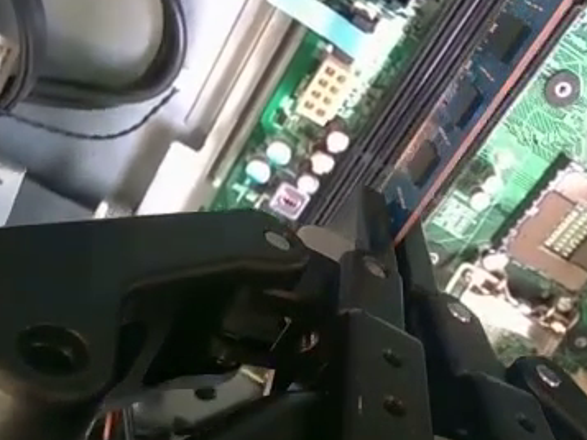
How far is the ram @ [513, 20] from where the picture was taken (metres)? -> 0.142m.
